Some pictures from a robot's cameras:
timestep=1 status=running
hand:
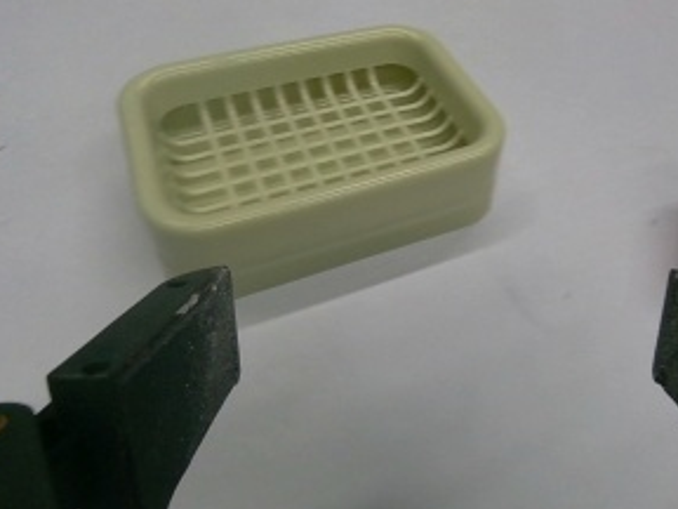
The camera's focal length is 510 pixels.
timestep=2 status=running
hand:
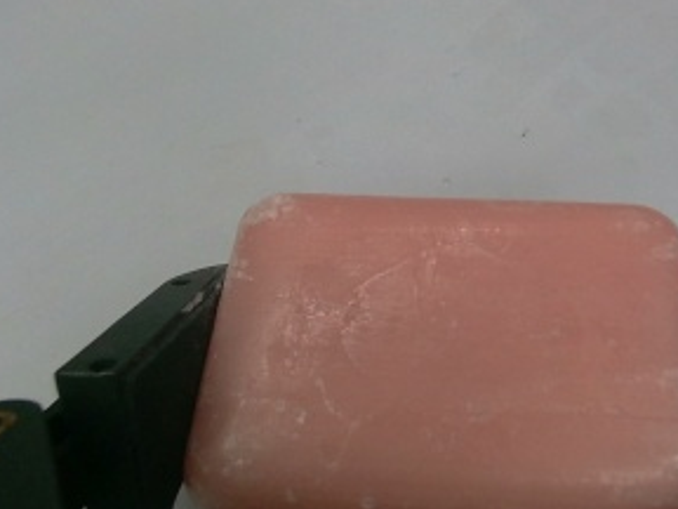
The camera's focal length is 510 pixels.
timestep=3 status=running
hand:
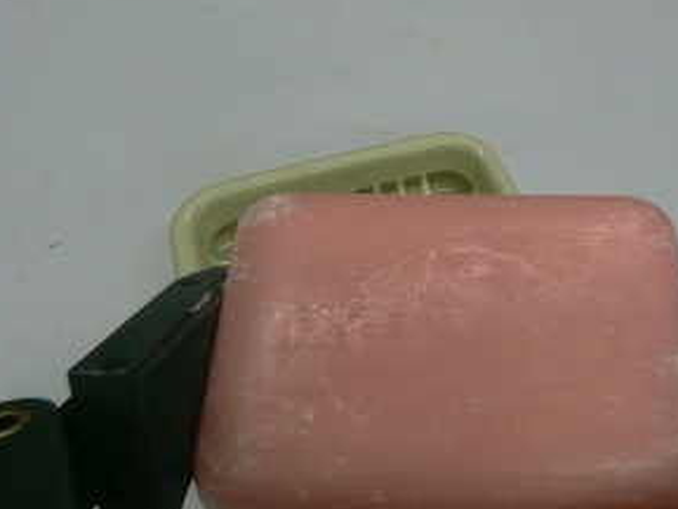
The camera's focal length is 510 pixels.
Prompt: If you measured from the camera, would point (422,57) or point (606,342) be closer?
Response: point (606,342)

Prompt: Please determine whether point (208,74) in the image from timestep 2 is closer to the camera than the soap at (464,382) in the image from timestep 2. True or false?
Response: false

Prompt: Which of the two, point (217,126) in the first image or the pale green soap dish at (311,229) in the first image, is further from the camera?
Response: point (217,126) in the first image

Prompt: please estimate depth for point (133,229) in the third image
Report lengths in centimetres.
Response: around 22 centimeters

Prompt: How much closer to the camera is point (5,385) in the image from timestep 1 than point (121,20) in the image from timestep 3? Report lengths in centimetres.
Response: 13 centimeters

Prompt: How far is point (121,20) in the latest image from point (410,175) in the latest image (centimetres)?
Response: around 19 centimeters

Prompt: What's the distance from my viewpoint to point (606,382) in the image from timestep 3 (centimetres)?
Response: around 7 centimeters

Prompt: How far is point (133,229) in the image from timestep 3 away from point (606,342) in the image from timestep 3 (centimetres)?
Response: around 19 centimeters

